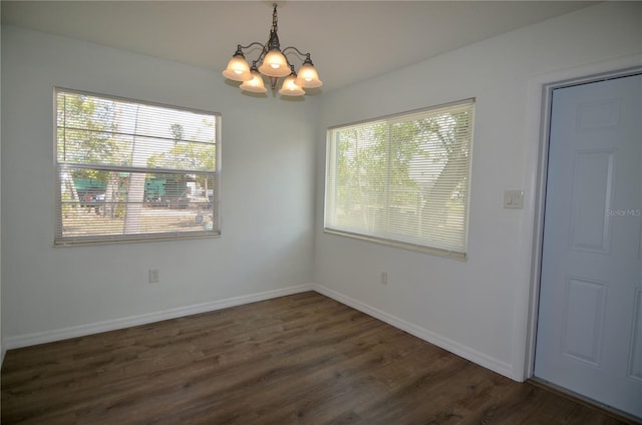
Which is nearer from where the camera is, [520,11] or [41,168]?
[520,11]

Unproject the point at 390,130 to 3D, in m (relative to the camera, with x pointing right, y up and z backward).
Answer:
(0.72, 0.84, -3.32)

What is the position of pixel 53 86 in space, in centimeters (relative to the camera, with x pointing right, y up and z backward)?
(-219, 103, -264)

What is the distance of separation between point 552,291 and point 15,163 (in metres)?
4.17

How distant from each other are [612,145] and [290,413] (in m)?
2.59

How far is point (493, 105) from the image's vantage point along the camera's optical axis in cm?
247

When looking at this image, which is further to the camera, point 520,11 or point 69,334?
point 69,334

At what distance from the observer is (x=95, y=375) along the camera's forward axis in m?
2.30

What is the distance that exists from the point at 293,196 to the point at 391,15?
2370 mm

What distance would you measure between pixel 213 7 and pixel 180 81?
124 centimetres

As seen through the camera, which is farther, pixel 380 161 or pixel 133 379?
pixel 380 161

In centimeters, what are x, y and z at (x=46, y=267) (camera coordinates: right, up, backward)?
(-229, -46, -270)

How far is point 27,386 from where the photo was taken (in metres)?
2.15

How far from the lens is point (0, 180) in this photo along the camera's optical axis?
7.66ft

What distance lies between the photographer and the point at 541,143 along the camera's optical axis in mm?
2242

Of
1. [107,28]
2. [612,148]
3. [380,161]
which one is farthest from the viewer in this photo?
[380,161]

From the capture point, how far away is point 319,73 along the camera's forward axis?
3.31m

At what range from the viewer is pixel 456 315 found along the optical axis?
272 centimetres

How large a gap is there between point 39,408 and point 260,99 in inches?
126

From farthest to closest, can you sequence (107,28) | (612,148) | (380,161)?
1. (380,161)
2. (107,28)
3. (612,148)

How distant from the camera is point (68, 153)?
273cm

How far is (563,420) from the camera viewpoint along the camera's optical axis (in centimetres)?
196

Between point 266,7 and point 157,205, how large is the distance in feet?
6.84
